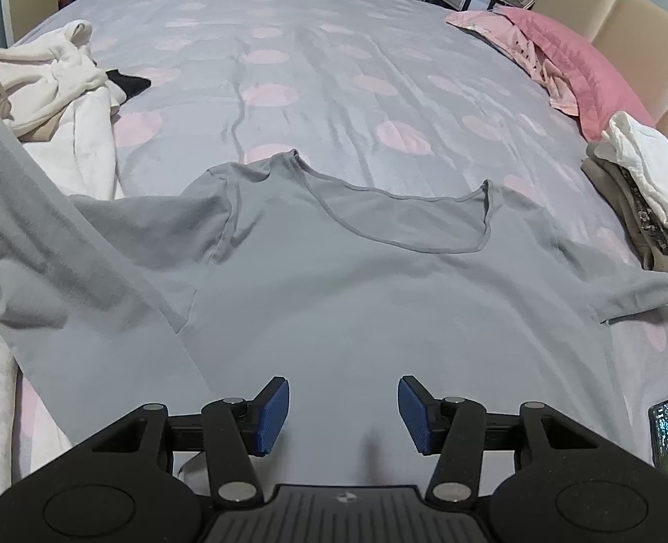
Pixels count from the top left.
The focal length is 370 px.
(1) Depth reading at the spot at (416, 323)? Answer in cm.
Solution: approx. 27.2 centimetres
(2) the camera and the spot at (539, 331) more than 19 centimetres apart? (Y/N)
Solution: Y
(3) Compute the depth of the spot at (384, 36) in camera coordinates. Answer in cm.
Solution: approx. 71.8 centimetres
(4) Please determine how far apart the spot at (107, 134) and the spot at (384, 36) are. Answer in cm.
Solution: approx. 67.3 centimetres
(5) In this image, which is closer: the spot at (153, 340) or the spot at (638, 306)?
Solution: the spot at (153, 340)
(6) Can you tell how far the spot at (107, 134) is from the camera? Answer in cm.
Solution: approx. 29.3 centimetres
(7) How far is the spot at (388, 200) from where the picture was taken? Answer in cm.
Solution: approx. 34.9 centimetres
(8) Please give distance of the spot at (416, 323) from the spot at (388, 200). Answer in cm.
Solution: approx. 13.3 centimetres
